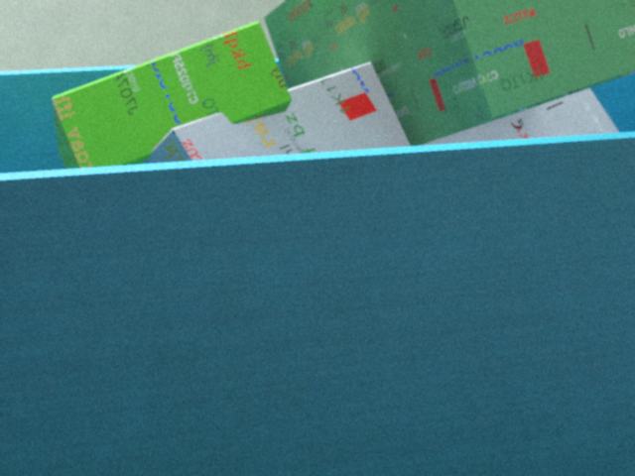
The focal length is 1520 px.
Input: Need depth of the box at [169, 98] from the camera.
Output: 19.0 inches.
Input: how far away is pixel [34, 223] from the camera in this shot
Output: 14.9 inches.
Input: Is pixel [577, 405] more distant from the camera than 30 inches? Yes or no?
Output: No.
